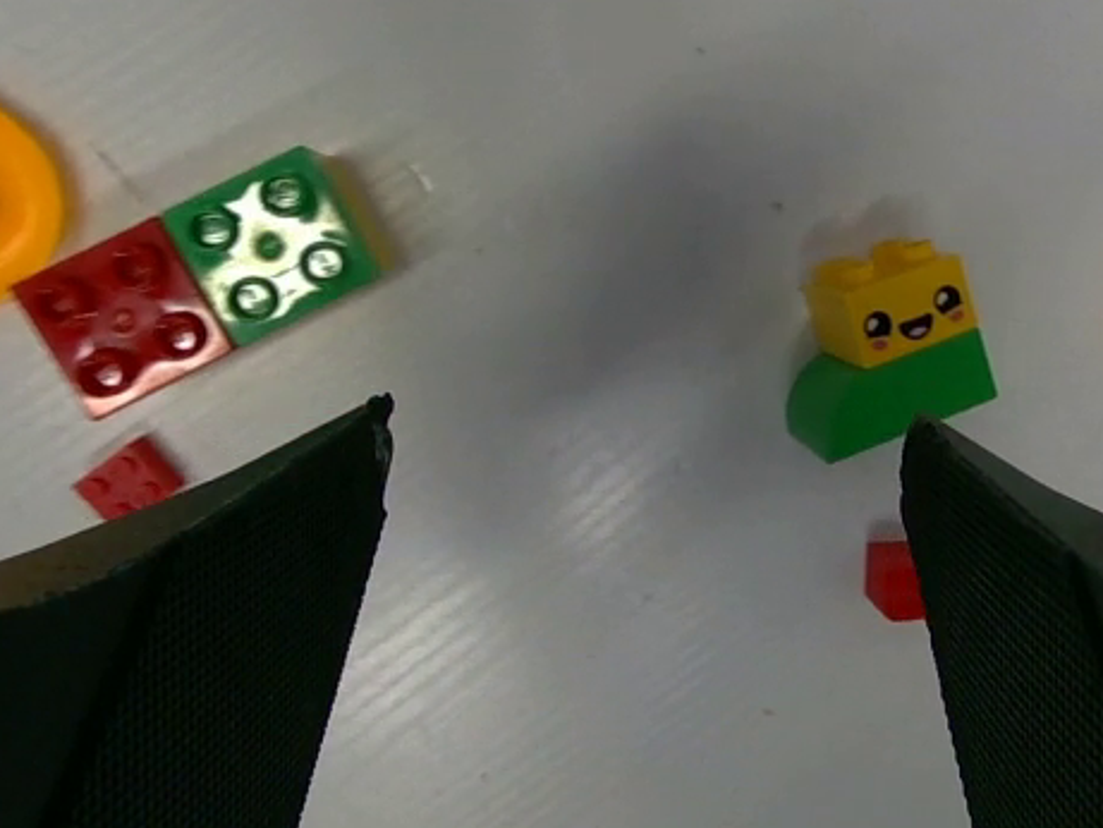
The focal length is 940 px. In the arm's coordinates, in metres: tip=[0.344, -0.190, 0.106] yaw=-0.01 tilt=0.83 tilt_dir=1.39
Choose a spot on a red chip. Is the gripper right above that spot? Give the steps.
Red chip: at (891, 577)
Going straight down, the gripper lands at: (591, 358)
Offset right in the picture: about 0.082 m
Offset up in the picture: about -0.061 m
Picture right, in the arm's axes = (cos(yaw), sin(yaw)) = (cos(-0.01), sin(-0.01)) = (1.000, -0.010)
Picture up, in the arm's axes = (-sin(yaw), cos(yaw)) = (0.010, 1.000)
Move = offset right * picture right + offset up * picture up = 0.082 * (1.000, -0.010) + (-0.061) * (0.010, 1.000) = (0.081, -0.062) m
Target = tip + move = (0.344, -0.190) + (0.081, -0.062) = (0.425, -0.252) m
Length of the move = sqrt(0.081^2 + (-0.062)^2) = 0.102 m
Lined up (within 0.02 m)? 0.102 >= 0.02, so no
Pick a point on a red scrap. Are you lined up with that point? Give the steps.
Red scrap: at (128, 477)
Going straight down, the gripper lands at: (591, 358)
Offset right in the picture: about -0.111 m
Offset up in the picture: about -0.027 m
Picture right, in the arm's axes = (cos(yaw), sin(yaw)) = (cos(-0.01), sin(-0.01)) = (1.000, -0.010)
Picture up, in the arm's axes = (-sin(yaw), cos(yaw)) = (0.010, 1.000)
Move = offset right * picture right + offset up * picture up = -0.111 * (1.000, -0.010) + (-0.027) * (0.010, 1.000) = (-0.111, -0.026) m
Target = tip + move = (0.344, -0.190) + (-0.111, -0.026) = (0.233, -0.216) m
Length of the move = sqrt((-0.111)^2 + (-0.026)^2) = 0.114 m
Lined up (within 0.02 m)? 0.114 >= 0.02, so no
